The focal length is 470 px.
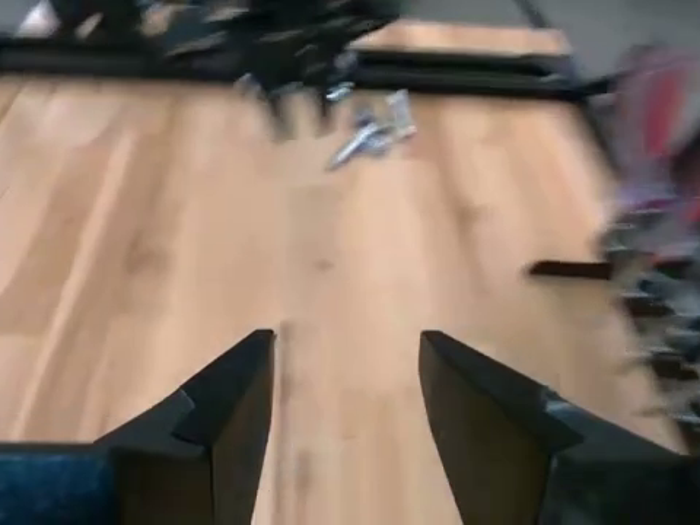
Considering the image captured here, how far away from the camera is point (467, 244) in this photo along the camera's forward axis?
45.2 cm

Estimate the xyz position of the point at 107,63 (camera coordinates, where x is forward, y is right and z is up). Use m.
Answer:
(0.534, -0.290, 0.237)

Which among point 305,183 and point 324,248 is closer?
point 324,248

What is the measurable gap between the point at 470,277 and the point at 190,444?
0.39m

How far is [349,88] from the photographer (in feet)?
1.89

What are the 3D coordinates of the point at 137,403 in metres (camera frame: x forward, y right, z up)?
(0.320, -0.151, -0.100)

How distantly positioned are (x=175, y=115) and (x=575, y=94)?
1.600 feet

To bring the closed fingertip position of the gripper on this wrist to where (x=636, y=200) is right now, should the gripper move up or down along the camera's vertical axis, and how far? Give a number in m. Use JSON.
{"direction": "up", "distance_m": 0.059}

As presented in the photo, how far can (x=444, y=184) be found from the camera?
499 millimetres

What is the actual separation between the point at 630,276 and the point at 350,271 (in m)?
0.21

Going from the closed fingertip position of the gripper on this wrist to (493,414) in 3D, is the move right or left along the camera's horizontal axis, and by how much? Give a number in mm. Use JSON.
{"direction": "right", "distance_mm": 22}

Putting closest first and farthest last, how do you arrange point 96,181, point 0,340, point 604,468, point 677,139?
point 604,468 → point 677,139 → point 0,340 → point 96,181

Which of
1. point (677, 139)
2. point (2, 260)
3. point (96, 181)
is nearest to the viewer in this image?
point (677, 139)

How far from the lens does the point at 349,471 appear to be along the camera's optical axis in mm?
314

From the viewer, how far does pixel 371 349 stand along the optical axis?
1.222 ft

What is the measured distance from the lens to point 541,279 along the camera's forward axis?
17.28 inches

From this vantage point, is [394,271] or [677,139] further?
[394,271]

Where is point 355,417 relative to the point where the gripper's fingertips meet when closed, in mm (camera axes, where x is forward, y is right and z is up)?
(228, 3, -92)

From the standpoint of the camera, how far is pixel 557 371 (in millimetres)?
383

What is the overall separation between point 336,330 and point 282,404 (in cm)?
7.4

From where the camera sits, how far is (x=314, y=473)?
0.31 m

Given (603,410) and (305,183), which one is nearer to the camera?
(603,410)

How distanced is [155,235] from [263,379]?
36.8 cm

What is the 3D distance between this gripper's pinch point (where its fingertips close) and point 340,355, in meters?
0.26

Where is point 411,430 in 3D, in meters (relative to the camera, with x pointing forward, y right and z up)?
(0.338, 0.043, -0.119)

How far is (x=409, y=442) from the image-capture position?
0.33 meters

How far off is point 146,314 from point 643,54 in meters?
0.36
